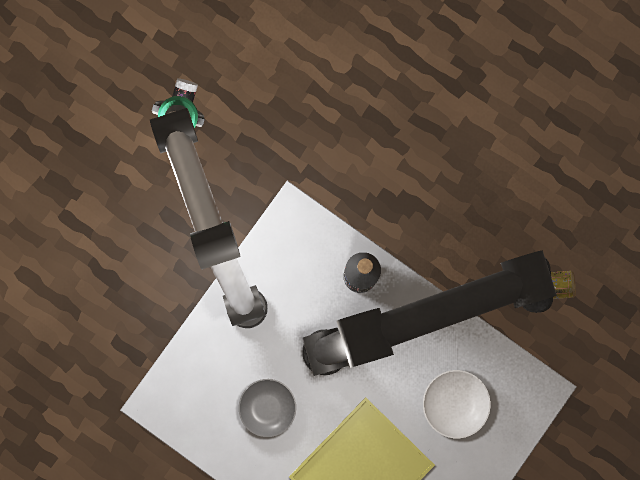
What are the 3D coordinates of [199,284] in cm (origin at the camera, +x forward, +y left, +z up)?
(367.9, 35.3, -13.1)

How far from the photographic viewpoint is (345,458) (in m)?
2.79

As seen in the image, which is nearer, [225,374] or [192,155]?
[192,155]

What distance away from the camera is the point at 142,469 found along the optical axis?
3.63 meters

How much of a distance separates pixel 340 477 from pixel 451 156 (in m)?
1.26

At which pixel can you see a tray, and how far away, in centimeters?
(365, 451), 279.1 centimeters

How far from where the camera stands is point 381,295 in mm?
2829

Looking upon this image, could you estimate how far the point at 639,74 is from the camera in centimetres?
374.4

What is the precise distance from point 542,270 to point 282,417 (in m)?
0.84

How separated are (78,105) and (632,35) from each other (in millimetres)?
1667

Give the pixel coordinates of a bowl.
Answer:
[267,407]

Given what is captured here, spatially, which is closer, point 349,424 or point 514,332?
point 349,424

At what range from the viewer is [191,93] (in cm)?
266.3

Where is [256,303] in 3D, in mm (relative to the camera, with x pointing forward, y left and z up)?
(2664, 135, -135)

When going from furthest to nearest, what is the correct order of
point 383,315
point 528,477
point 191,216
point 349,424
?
point 528,477, point 349,424, point 191,216, point 383,315

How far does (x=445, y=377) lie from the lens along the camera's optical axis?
109.89 inches

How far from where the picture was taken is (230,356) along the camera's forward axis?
2.81 m

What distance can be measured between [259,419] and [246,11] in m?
1.45

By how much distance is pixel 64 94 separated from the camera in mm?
3734
